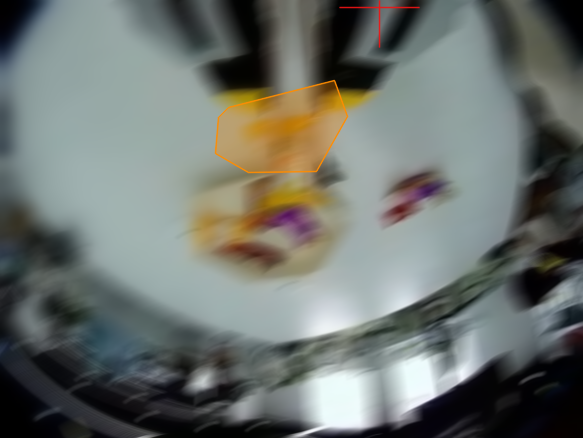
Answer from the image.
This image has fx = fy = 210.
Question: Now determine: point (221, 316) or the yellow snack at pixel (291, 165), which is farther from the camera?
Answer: point (221, 316)

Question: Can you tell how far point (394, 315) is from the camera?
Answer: 2099 mm

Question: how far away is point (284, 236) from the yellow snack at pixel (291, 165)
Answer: 185 mm

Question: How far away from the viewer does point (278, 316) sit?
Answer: 580 mm

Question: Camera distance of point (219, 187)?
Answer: 209 mm

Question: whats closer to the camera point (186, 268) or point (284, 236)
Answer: point (284, 236)

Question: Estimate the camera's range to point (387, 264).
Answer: 382 mm

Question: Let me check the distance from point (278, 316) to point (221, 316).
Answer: 198 mm

